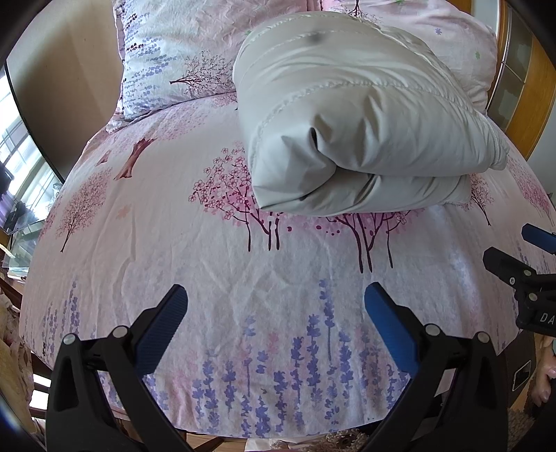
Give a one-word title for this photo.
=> Bedding
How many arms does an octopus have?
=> Eight arms
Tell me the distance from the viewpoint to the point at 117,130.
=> The depth is 13.7 inches.
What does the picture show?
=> A folded, pale puffy item lies on a bed with a tree-patterned sheet and pillows, with black gripper fingers in the foreground.
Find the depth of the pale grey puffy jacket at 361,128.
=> Its depth is about 3.3 inches.
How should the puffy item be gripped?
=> Gently, by a fold of fabric.
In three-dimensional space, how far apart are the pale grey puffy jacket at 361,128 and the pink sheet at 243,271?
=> Just about 5.1 inches.
